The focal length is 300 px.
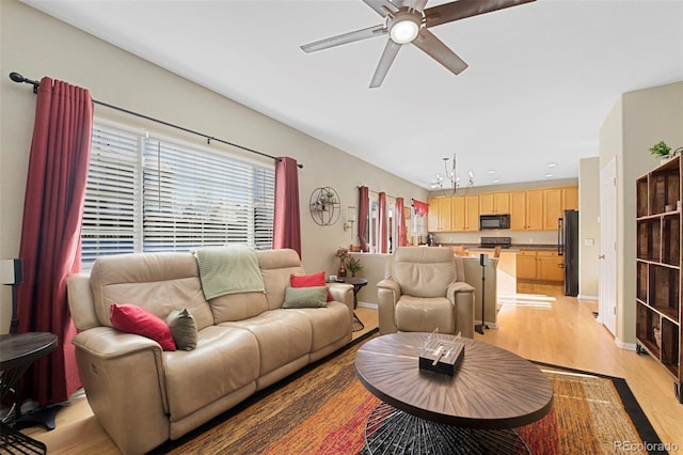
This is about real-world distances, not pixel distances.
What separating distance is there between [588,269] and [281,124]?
5.90m

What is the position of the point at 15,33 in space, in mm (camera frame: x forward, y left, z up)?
(2000, 2146, 1275)

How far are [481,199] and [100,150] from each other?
848 cm

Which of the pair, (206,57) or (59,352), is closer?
(59,352)

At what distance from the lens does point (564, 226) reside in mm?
6141

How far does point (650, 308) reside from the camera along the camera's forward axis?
8.76 ft

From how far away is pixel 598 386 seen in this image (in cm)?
238

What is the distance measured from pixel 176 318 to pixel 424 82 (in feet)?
9.68

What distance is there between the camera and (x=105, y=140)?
247 centimetres

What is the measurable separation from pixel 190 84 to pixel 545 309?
577 cm

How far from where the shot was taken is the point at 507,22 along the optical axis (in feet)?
7.02

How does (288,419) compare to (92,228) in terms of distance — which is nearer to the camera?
(288,419)

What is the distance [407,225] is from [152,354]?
7.12m

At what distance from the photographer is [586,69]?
2734 mm

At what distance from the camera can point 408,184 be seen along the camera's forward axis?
8172 millimetres

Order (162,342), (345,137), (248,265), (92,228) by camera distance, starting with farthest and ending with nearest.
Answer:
(345,137) > (248,265) > (92,228) > (162,342)

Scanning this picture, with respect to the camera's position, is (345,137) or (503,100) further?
(345,137)

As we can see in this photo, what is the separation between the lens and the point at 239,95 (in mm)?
3324

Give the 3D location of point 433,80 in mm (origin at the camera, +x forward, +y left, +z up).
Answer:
(2938, -892, 1418)

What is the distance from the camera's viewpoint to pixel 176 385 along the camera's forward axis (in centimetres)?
172

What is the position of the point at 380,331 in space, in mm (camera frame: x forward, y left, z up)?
(3402, -436, -1165)

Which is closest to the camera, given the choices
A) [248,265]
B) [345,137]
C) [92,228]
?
[92,228]

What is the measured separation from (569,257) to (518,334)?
3.35 m
